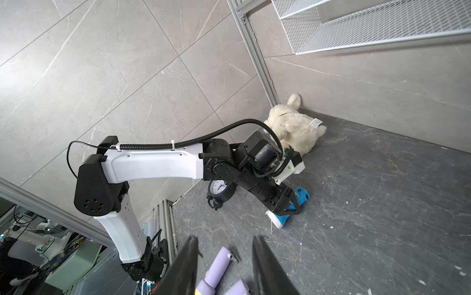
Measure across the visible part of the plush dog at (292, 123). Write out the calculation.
True span ≈ 20.0 cm
Edges: (276, 105), (312, 146)
Span in the image = √((312 − 276)² + (146 − 105)²) = 55 px
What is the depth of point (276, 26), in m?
0.56
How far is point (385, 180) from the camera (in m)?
0.38
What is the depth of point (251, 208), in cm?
51.9
